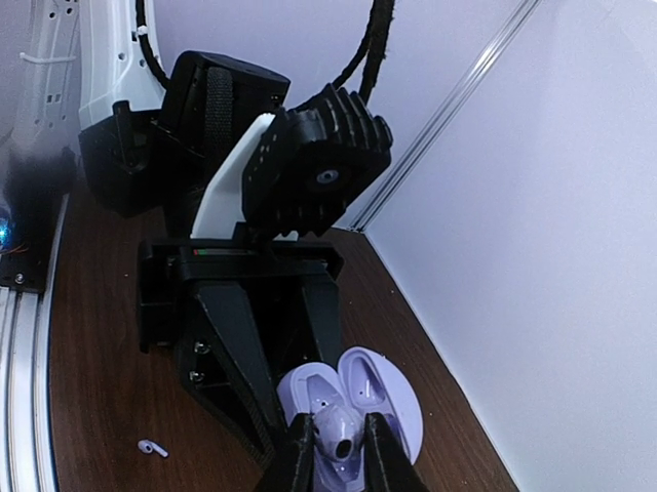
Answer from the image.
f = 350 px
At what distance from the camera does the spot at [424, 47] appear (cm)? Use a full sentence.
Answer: The estimated depth of the spot at [424, 47] from the camera is 65.5 centimetres.
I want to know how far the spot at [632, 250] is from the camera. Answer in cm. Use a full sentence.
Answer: The distance between the lens and the spot at [632, 250] is 46.4 centimetres.
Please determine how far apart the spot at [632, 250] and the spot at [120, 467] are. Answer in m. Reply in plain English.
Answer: Straight-line distance, the spot at [632, 250] to the spot at [120, 467]: 0.806 metres.
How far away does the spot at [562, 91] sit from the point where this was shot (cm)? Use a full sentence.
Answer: The camera sees the spot at [562, 91] at a depth of 59.0 centimetres.
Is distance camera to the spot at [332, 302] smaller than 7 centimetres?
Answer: no
